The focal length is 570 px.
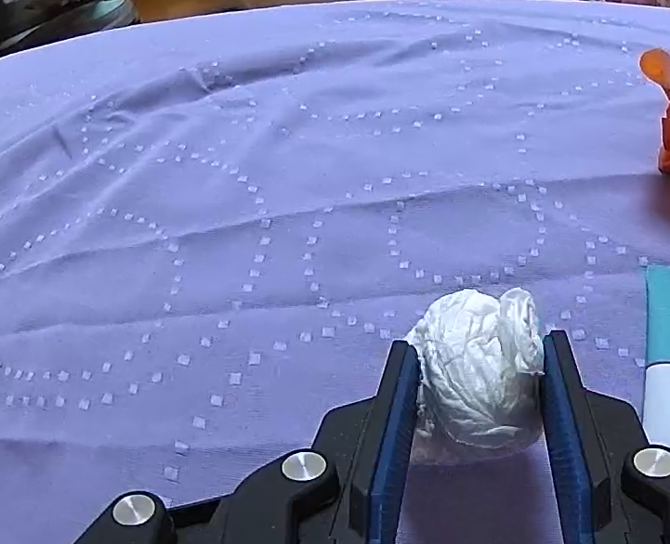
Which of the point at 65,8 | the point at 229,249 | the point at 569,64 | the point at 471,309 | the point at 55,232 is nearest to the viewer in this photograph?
the point at 471,309

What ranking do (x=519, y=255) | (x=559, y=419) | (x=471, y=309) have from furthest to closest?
(x=519, y=255), (x=471, y=309), (x=559, y=419)

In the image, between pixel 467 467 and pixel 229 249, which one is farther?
pixel 229 249

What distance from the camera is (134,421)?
168 mm

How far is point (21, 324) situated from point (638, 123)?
11.34 inches

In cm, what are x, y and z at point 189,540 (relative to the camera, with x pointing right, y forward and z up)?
(-2.3, 7.6, -3.9)

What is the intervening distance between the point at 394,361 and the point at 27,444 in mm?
135

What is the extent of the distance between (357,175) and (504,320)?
131mm

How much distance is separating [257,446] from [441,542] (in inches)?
2.26

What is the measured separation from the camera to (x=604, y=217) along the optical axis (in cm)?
19.9

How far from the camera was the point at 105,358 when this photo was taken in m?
0.19

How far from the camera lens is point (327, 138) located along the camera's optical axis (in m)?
0.26

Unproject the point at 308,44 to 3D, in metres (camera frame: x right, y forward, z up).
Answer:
(-0.021, 0.324, 0.135)

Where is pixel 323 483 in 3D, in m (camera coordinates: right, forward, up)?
(-0.003, 0.080, -0.031)

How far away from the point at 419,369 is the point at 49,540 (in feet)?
0.41

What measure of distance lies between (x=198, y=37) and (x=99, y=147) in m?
0.12

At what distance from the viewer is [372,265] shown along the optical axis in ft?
0.66

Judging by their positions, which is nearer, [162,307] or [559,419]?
[559,419]

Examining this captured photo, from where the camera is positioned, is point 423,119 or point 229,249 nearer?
point 229,249

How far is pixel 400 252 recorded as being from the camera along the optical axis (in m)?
0.20

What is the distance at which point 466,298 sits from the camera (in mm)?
125

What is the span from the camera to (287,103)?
0.927 feet

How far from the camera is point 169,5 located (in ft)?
7.48
